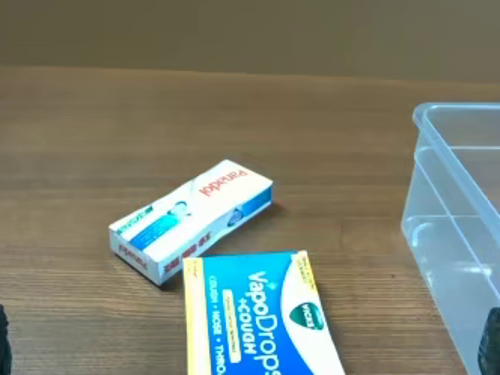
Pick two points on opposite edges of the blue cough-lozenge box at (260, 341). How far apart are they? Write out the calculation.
Physical span: about 7.5 cm
Edges: (187, 344), (330, 339)
Span in pixels = sqrt((330 - 187)^2 + (344 - 339)^2) = 143 px
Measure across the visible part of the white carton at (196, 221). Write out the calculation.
Physical span: about 4.7 cm
Edges: (174, 191), (212, 243)
Span in pixels = sqrt((212 - 174)^2 + (243 - 191)^2) = 64 px
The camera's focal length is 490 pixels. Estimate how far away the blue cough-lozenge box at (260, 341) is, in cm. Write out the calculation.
Distance from the camera = focal length * physical span / span in pixels = 490 * 7.5 / 143 = 25.7 cm
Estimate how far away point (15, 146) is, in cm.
45.6
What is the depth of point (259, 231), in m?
0.373
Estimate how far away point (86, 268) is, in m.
0.332
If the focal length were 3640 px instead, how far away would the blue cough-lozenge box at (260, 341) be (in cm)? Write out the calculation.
Distance from the camera = focal length * physical span / span in pixels = 3640 * 7.5 / 143 = 190.9 cm
